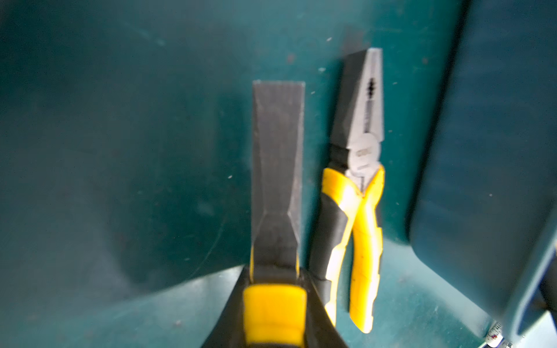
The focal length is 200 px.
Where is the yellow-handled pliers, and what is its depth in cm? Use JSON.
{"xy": [354, 172], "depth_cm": 9.7}
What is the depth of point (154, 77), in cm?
6.7
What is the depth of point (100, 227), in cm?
7.2
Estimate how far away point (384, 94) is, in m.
0.11
